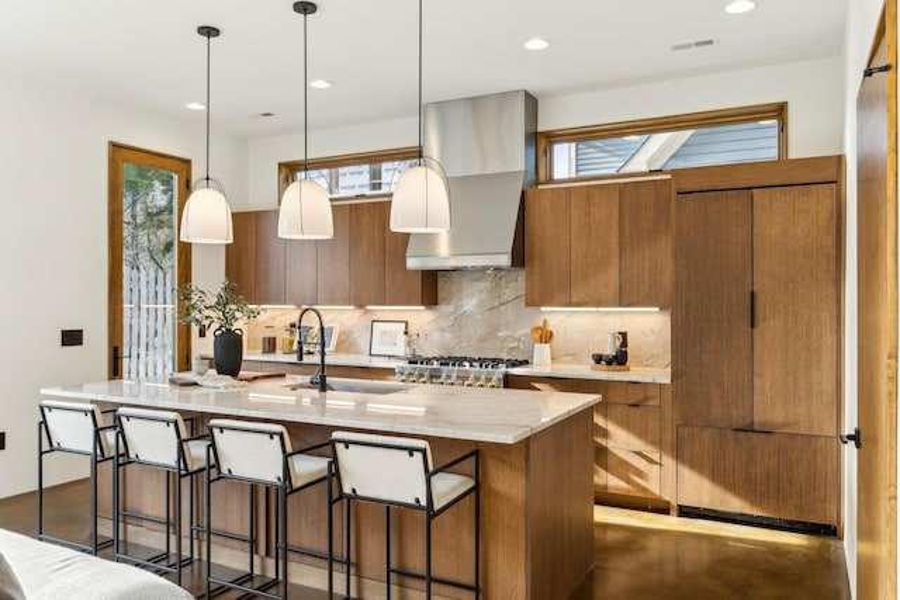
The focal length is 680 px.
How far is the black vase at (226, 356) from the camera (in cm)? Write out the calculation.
Endpoints: (228, 328), (228, 376)
Actual size ~ 28.0 cm
Size in pixels = 376 - 328 = 48 px
Depth = focal length * actual size / size in pixels = 680 * 28.0 / 48 = 396.7 cm
